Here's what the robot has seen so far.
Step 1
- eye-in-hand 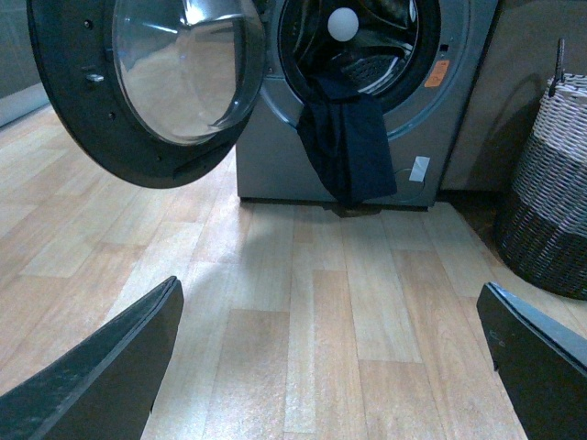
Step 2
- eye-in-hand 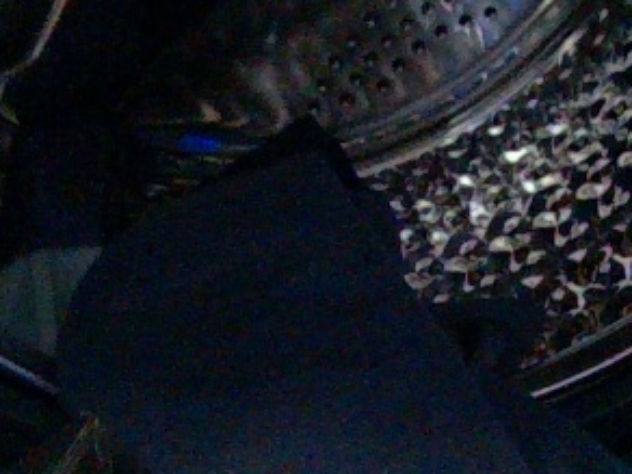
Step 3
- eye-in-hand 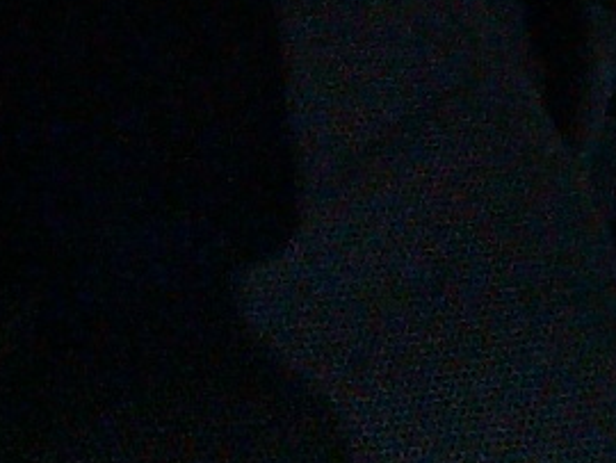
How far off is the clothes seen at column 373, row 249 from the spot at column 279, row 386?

around 0.018 m

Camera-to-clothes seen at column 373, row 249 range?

around 0.101 m

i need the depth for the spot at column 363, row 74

around 0.108 m

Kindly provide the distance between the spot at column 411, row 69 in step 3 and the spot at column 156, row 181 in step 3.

around 0.033 m

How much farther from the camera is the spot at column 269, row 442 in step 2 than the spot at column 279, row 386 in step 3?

0.173 m

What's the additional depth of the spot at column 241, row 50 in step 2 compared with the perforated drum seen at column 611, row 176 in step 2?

around 0.116 m

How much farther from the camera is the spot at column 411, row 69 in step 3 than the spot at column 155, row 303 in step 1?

0.022 m

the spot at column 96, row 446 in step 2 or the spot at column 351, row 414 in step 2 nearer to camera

the spot at column 96, row 446 in step 2

